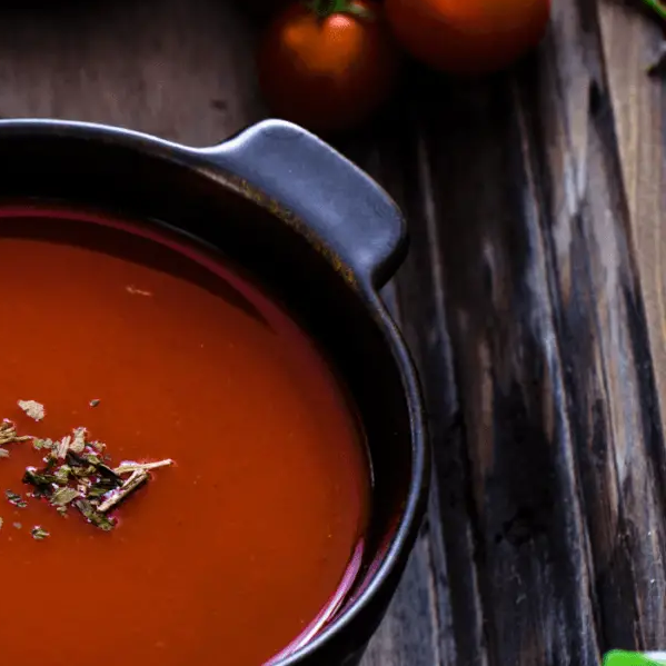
Prompt: Checking: how far is the bowl handle at (x=319, y=196) from my camera right now?
Response: 40.7 centimetres

